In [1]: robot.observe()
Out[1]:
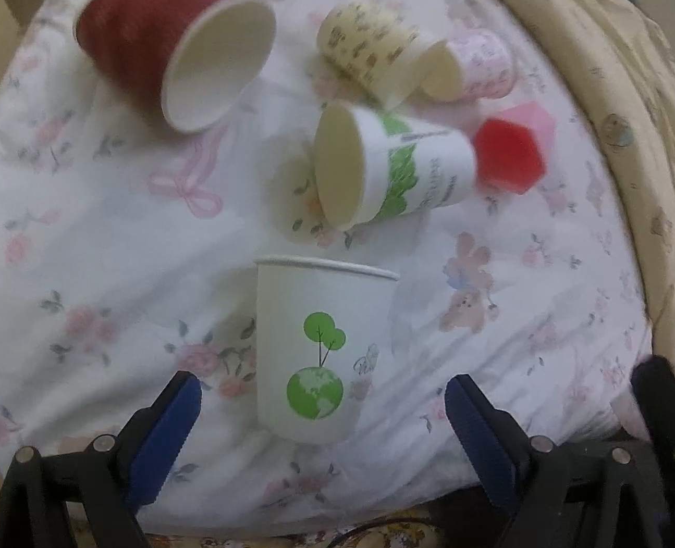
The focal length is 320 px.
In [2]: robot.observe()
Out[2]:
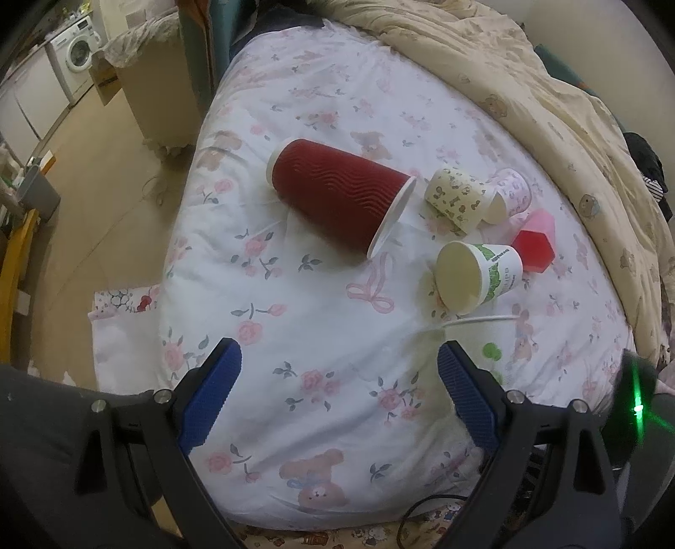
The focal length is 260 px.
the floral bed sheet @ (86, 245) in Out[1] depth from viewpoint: 13.6 cm
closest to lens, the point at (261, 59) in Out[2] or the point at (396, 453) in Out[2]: the point at (396, 453) in Out[2]
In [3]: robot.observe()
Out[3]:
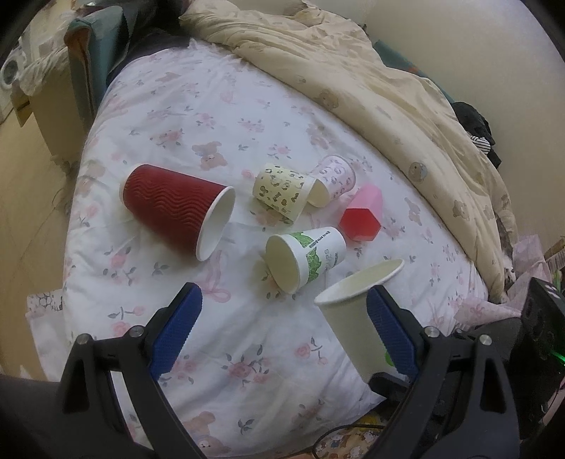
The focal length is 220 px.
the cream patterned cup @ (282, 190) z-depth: 26.9 cm
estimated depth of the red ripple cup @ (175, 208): 18.7 cm
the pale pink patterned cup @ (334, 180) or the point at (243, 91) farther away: the point at (243, 91)
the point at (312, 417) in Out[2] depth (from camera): 18.1 cm
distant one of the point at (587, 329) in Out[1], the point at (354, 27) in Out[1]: the point at (587, 329) in Out[1]
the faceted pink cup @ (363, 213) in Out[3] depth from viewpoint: 30.3 cm
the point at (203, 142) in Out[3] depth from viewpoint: 32.2 cm
